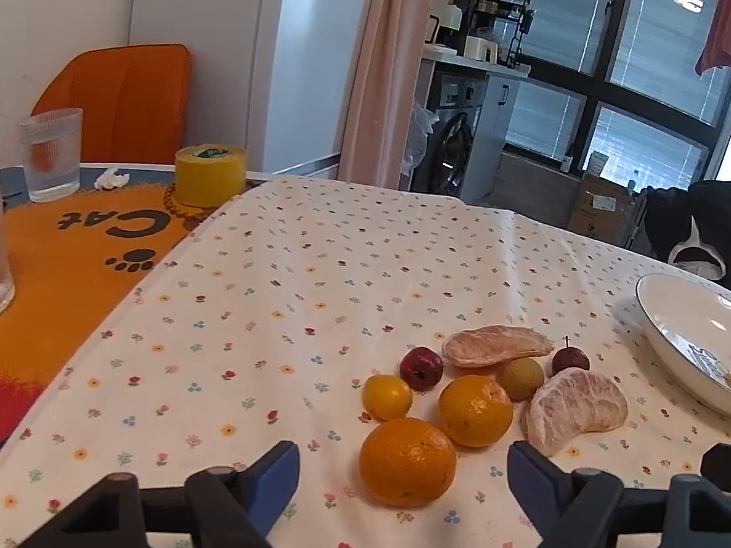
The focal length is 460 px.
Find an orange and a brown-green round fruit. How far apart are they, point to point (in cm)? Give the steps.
Orange: pixel (405, 458), depth ~ 19.0 cm
Brown-green round fruit: pixel (518, 377), depth ~ 27.4 cm
Gap across the image ~ 7.4 cm
Depth gap = 27.4 - 19.0 = 8.4 cm
Straight-line distance = sqrt(gap across the image**2 + depth gap**2) = sqrt(7.4**2 + 8.4**2) = 11.2 cm
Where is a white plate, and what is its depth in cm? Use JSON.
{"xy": [696, 327], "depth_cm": 40.0}
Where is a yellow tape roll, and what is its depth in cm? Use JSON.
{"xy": [210, 174], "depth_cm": 41.4}
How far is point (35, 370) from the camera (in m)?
0.216
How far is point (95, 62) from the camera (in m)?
0.766
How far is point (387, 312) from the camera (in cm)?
33.3
